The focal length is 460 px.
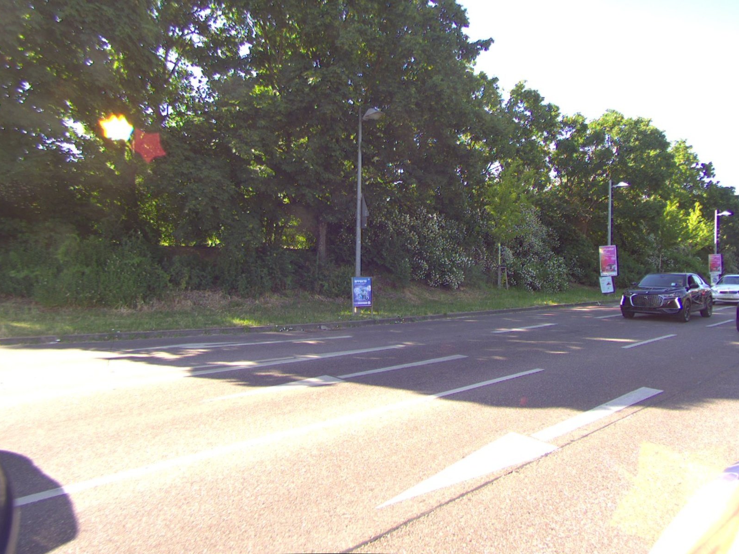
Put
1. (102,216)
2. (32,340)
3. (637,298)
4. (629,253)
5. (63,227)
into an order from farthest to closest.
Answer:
(629,253), (637,298), (102,216), (63,227), (32,340)

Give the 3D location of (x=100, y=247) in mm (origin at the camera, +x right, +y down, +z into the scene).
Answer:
(-7996, -852, 13126)

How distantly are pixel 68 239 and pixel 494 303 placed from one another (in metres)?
14.7

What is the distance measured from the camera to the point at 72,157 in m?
16.0

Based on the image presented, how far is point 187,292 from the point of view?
45.7 feet

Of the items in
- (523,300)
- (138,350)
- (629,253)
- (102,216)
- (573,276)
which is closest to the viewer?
(138,350)

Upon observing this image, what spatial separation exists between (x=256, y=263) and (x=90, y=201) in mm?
6872

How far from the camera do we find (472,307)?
1669 cm

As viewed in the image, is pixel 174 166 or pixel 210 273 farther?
pixel 210 273

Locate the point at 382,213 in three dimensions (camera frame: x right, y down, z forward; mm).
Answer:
(539, -2768, 20620)

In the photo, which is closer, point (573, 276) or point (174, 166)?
point (174, 166)

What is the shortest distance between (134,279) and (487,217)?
19858 mm

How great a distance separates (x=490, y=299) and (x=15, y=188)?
17787 millimetres

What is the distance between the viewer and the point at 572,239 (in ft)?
106

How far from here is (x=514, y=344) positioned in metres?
9.64

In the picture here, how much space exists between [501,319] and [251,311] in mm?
7693

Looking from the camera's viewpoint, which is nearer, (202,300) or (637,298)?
(202,300)

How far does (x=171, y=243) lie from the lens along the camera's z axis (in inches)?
692

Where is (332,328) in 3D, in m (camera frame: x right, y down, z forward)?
(-1.00, 1.33, 12.29)

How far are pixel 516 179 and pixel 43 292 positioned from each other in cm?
2254

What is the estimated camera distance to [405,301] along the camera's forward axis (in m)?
17.7

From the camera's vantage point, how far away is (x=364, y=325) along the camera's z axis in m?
12.9

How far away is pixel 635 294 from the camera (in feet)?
50.1
